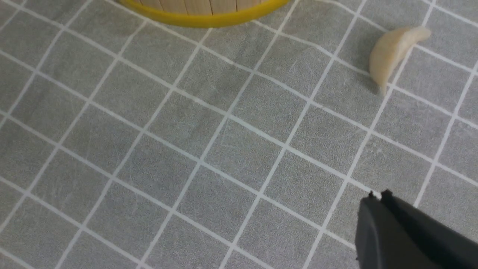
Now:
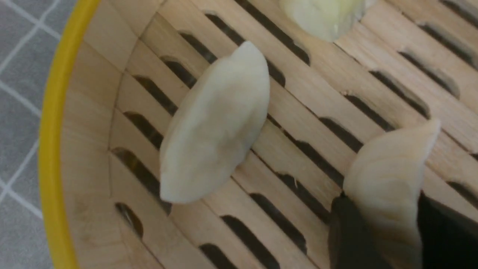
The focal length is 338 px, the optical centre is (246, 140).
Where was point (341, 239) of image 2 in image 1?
on the gripper
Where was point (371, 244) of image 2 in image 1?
on the gripper
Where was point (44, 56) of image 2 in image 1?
out of view
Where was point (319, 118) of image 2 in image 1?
out of view
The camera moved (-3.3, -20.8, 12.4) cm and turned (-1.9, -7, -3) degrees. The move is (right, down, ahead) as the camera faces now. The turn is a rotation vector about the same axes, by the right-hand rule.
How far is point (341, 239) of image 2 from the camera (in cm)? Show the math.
Match in image 1: it moves with the camera, so can't triangulate
Depth by eye ≈ 8.9 cm
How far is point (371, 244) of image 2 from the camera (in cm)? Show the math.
Match in image 1: it moves with the camera, so can't triangulate
Depth by eye ≈ 8.7 cm
